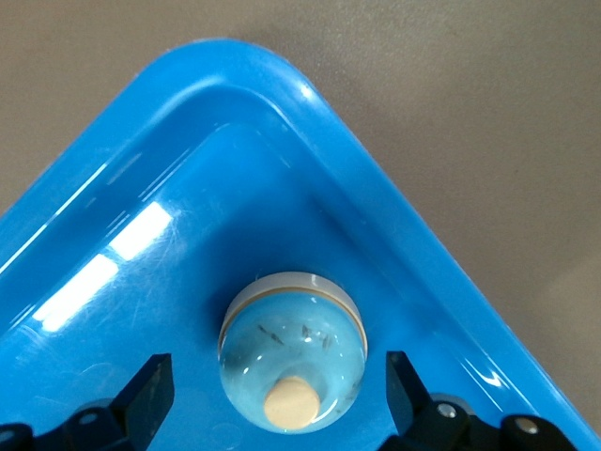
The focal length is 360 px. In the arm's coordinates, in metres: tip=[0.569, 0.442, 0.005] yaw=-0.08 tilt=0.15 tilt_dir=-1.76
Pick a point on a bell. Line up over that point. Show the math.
Bell: at (293, 351)
Spot straight below the gripper: (278, 359)
Offset right in the image ≈ 0.008 m
Offset up in the image ≈ 0.024 m
Image right, in the arm's axes = (cos(yaw), sin(yaw)) = (cos(-0.08), sin(-0.08)) = (0.997, -0.080)
Image up, in the arm's axes = (-sin(yaw), cos(yaw)) = (0.080, 0.997)
Move = offset right · image right + offset up · image up = 0.008 · (0.997, -0.080) + 0.024 · (0.080, 0.997) = (0.010, 0.023) m
New position = tip + move = (0.569, 0.442) + (0.010, 0.023) = (0.579, 0.465) m
Length of the move = √(0.010² + 0.023²) = 0.025 m
Lined up before moving (within 0.02 m)? 0.025 ≥ 0.02, so no
